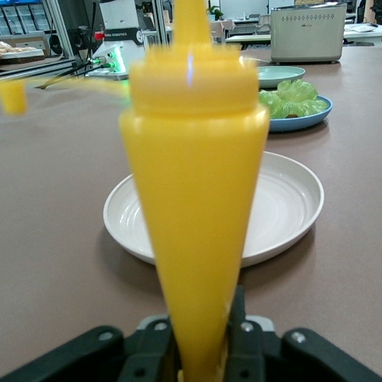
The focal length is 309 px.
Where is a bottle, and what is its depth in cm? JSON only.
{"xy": [196, 183], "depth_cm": 6.3}
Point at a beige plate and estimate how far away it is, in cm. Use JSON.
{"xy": [287, 207], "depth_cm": 28.7}
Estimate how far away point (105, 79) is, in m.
1.026
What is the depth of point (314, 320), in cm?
19.0
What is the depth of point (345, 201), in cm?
30.7
